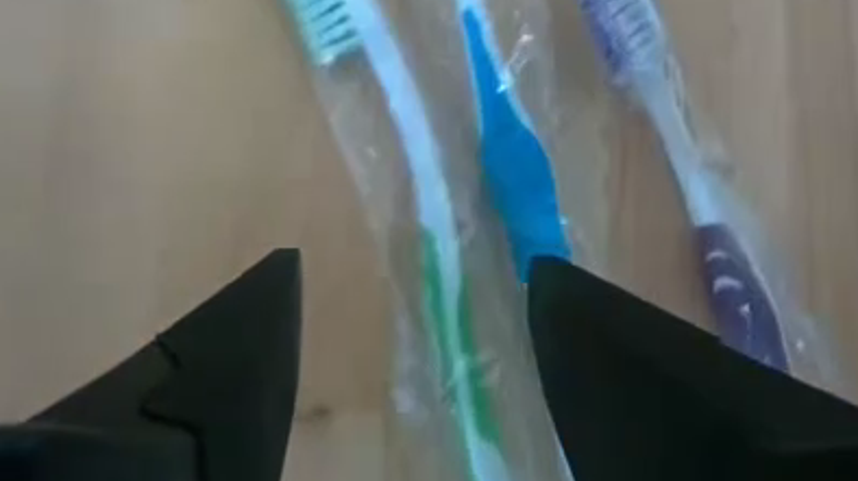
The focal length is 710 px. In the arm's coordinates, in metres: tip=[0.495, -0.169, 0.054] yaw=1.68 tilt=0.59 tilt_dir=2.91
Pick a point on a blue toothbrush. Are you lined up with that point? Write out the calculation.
Blue toothbrush: pixel (488, 88)
Spot straight below the gripper: (378, 286)
Offset right in the picture ≈ 0.020 m
Offset up in the picture ≈ 0.038 m
Picture right, in the arm's axes = (cos(yaw), sin(yaw)) = (cos(1.68), sin(1.68)) = (-0.109, 0.994)
Picture up, in the arm's axes = (-sin(yaw), cos(yaw)) = (-0.994, -0.109)
Move = offset right × picture right + offset up × picture up = 0.020 × (-0.109, 0.994) + 0.038 × (-0.994, -0.109) = (-0.040, 0.016) m
Goal = tip + move = (0.495, -0.169) + (-0.040, 0.016) = (0.455, -0.153) m
Length of the move = √((-0.040)² + 0.016²) = 0.043 m
Lined up (within 0.02 m)? 0.043 ≥ 0.02, so no
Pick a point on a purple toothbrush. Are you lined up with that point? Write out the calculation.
Purple toothbrush: pixel (734, 286)
Spot straight below the gripper: (378, 286)
Offset right in the picture ≈ 0.074 m
Offset up in the picture ≈ 0.000 m
Picture right, in the arm's axes = (cos(yaw), sin(yaw)) = (cos(1.68), sin(1.68)) = (-0.109, 0.994)
Picture up, in the arm's axes = (-sin(yaw), cos(yaw)) = (-0.994, -0.109)
Move = offset right × picture right + offset up × picture up = 0.074 × (-0.109, 0.994) + 0.000 × (-0.994, -0.109) = (-0.008, 0.074) m
Goal = tip + move = (0.495, -0.169) + (-0.008, 0.074) = (0.487, -0.095) m
Length of the move = √((-0.008)² + 0.074²) = 0.074 m
Lined up (within 0.02 m)? 0.074 ≥ 0.02, so no
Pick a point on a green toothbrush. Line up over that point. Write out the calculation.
Green toothbrush: pixel (419, 149)
Spot straight below the gripper: (378, 286)
Offset right in the picture ≈ 0.007 m
Offset up in the picture ≈ 0.025 m
Picture right, in the arm's axes = (cos(yaw), sin(yaw)) = (cos(1.68), sin(1.68)) = (-0.109, 0.994)
Picture up, in the arm's axes = (-sin(yaw), cos(yaw)) = (-0.994, -0.109)
Move = offset right × picture right + offset up × picture up = 0.007 × (-0.109, 0.994) + 0.025 × (-0.994, -0.109) = (-0.026, 0.004) m
Goal = tip + move = (0.495, -0.169) + (-0.026, 0.004) = (0.469, -0.165) m
Length of the move = √((-0.026)² + 0.004²) = 0.026 m
Lined up before the move (within 0.02 m)? 0.026 ≥ 0.02, so no
